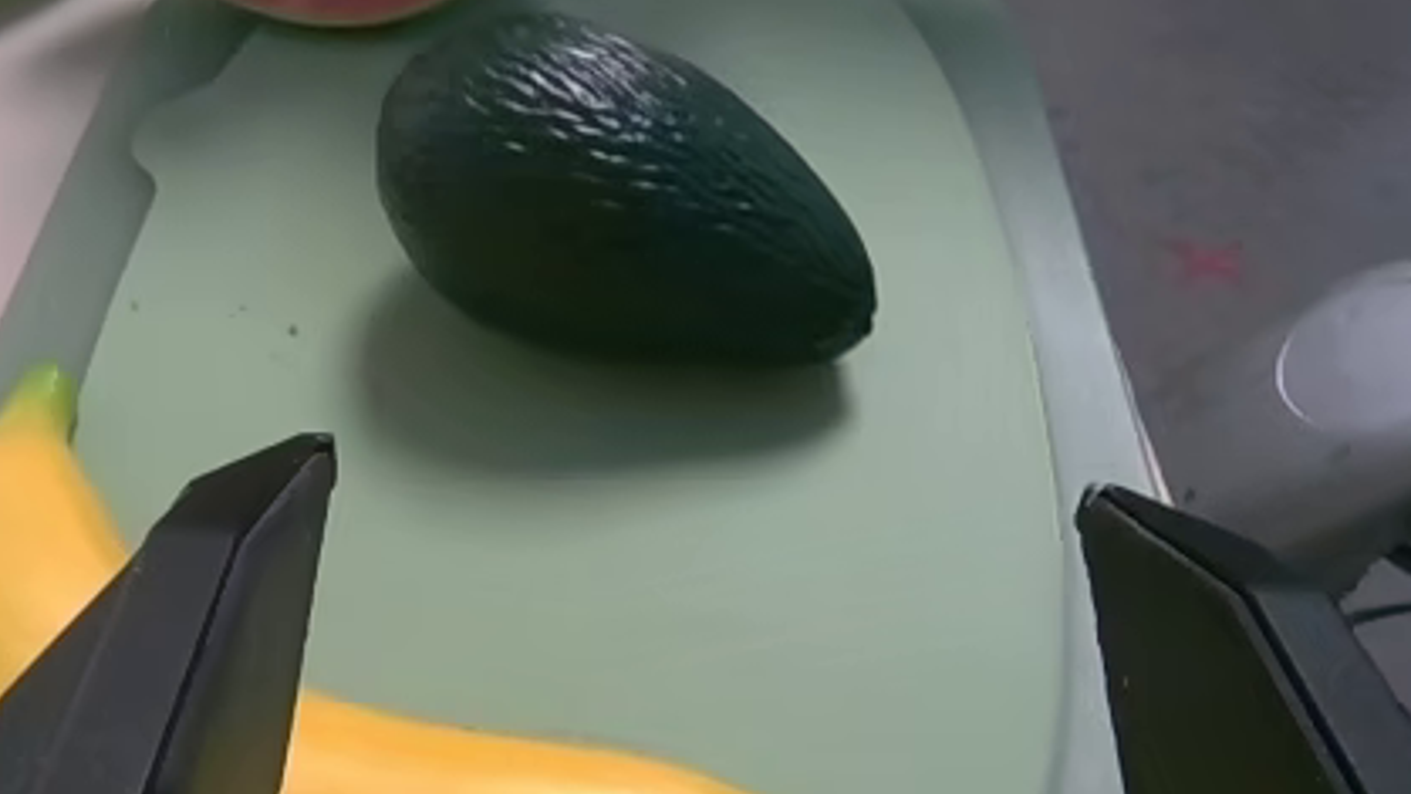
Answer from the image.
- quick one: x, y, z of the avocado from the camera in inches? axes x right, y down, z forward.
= (-0.1, -1.6, 8.8)
